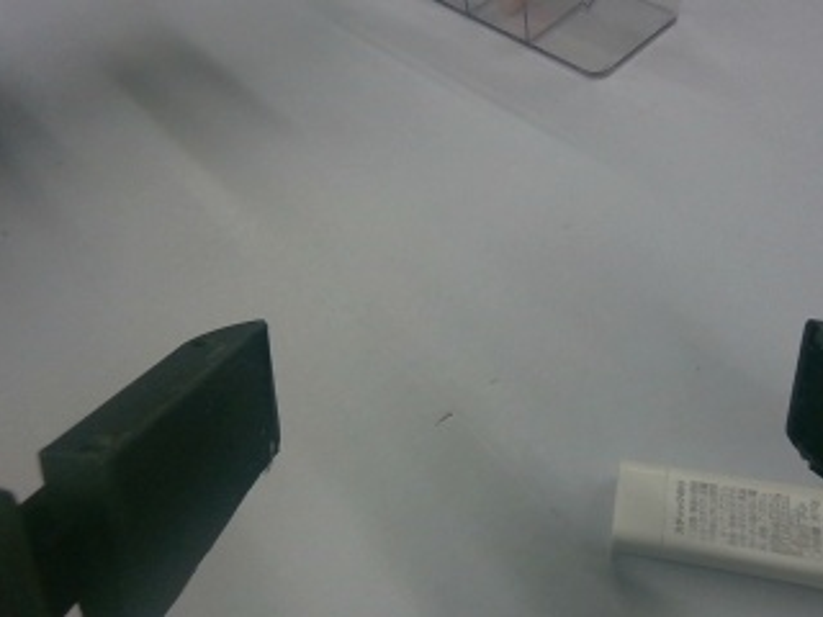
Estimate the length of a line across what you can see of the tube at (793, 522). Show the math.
Real size ≈ 2.1 cm
Endpoints: (781, 579), (801, 486)
Size in the image = √((801 − 781)² + (579 − 486)²) = 95 px
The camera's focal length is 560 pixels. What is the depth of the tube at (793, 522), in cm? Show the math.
Depth = focal length × real size / size in the image = 560 × 2.1 / 95 = 12.4 cm
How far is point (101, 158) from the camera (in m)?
0.264
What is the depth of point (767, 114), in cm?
21.7
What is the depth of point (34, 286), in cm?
22.6
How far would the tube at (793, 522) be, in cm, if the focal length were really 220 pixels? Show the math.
Depth = focal length × real size / size in the image = 220 × 2.1 / 95 = 4.9 cm
